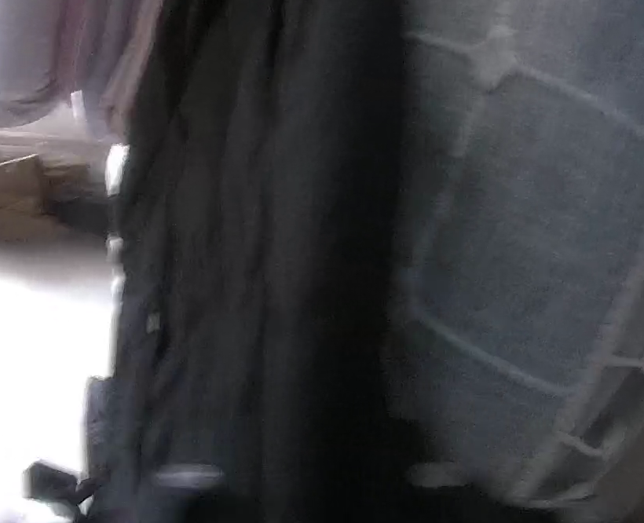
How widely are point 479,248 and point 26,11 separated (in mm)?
931

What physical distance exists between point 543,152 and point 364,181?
0.149 feet

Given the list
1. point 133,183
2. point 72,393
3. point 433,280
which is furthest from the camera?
point 72,393

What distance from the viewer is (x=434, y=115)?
0.125 m

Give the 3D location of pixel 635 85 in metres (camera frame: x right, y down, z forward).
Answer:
(0.073, -0.041, 0.089)

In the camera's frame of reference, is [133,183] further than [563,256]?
Yes

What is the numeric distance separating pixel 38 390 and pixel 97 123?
116.0 centimetres

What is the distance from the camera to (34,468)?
45.4 centimetres

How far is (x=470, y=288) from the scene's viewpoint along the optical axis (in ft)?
0.405

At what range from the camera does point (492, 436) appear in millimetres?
125

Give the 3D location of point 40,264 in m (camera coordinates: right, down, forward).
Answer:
(-1.459, 0.012, 2.216)

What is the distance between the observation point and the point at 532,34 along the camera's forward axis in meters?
0.099

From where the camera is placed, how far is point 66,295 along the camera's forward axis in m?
2.114

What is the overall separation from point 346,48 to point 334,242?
0.058m

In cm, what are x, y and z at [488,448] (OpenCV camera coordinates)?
(4.8, 5.3, 12.6)

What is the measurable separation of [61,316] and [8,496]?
39.31 inches

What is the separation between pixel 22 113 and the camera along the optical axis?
0.840 meters

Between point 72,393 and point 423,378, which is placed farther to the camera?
point 72,393

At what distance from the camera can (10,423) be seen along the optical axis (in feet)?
4.516

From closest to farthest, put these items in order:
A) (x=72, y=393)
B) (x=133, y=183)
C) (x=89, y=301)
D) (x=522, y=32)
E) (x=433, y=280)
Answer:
(x=522, y=32), (x=433, y=280), (x=133, y=183), (x=72, y=393), (x=89, y=301)

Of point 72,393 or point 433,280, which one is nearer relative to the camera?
point 433,280

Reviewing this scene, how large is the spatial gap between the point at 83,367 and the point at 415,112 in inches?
78.76

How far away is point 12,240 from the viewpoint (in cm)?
216.6
